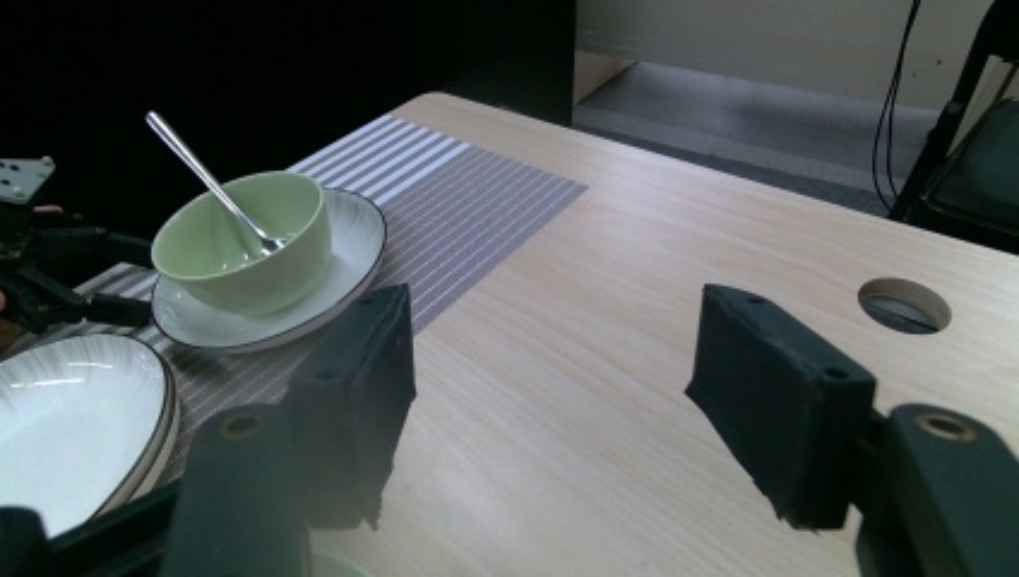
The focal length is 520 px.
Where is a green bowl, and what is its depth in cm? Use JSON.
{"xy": [207, 248], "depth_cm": 39.8}
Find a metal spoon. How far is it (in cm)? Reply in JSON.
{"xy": [260, 234], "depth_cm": 41.4}
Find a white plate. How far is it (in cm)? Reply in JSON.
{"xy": [203, 328], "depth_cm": 38.2}
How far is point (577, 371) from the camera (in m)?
0.33
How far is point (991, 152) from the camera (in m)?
0.78
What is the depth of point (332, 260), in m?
0.43
